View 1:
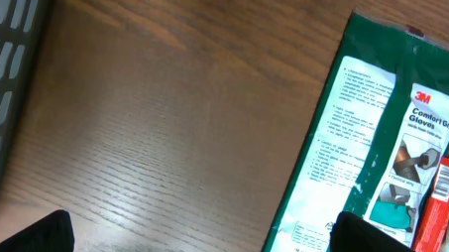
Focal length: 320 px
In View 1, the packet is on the right.
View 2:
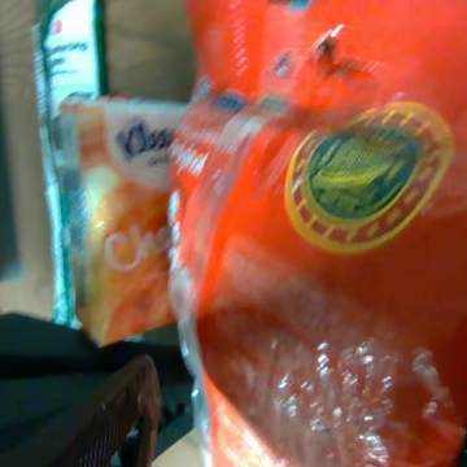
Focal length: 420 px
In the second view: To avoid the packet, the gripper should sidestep right.
